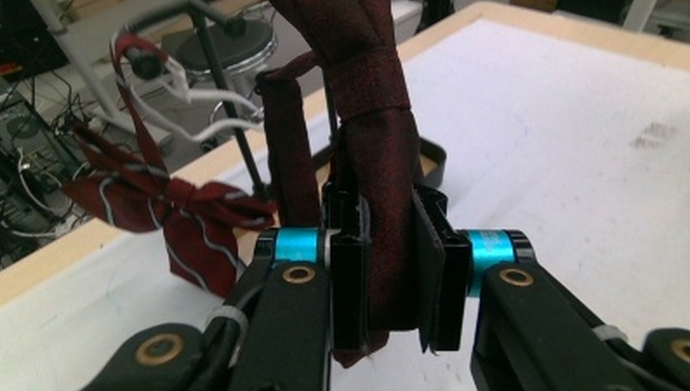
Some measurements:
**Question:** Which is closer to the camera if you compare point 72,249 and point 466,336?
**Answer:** Point 466,336

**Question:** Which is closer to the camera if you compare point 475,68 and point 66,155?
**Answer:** Point 475,68

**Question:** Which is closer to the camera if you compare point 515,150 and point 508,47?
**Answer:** Point 515,150

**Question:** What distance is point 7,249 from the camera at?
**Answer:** Roughly 116.5cm

